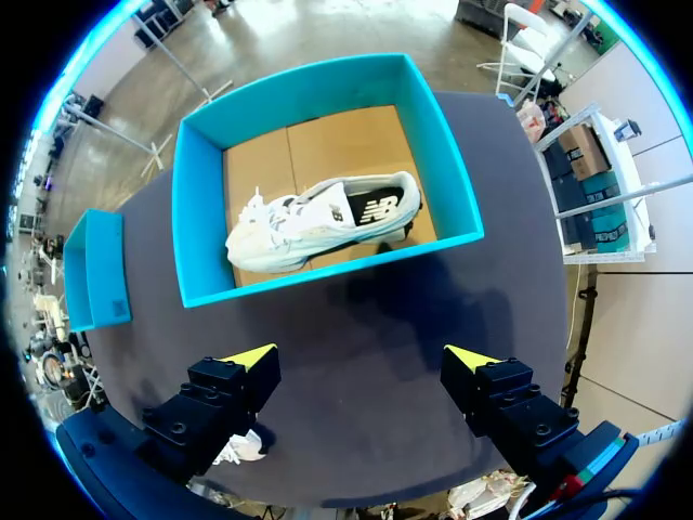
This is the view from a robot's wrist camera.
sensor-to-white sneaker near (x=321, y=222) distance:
25.2 centimeters
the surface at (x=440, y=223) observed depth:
32.5 centimeters
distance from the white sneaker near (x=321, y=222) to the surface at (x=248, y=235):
11.8 centimeters
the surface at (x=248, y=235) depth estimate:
28.8 centimeters
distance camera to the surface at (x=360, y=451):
36.1 centimeters
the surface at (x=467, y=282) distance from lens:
36.3 centimeters
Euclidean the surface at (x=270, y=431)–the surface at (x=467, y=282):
49.5 centimeters
